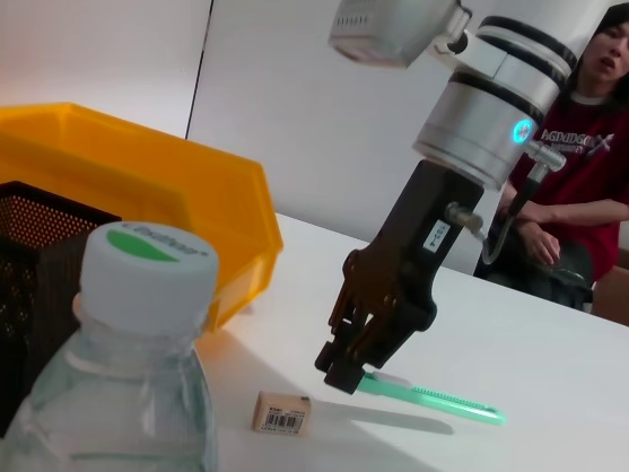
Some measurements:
<question>Using depth, how far is point 477,47 from point 270,47 (mm)? Return JSON.</question>
<answer>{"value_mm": 507}</answer>
<question>What's the spatial distance between point 201,5 and point 34,202 (mm)? Return JSON.</question>
<answer>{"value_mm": 508}</answer>
<question>Distance from camera to point 270,47 minus distance to point 566,356: what is it (mm)? Return JSON.</question>
<answer>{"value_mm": 193}</answer>
<question>Depth of point 37,366 from the viewer (mm)? Return JSON.</question>
<answer>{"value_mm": 347}</answer>
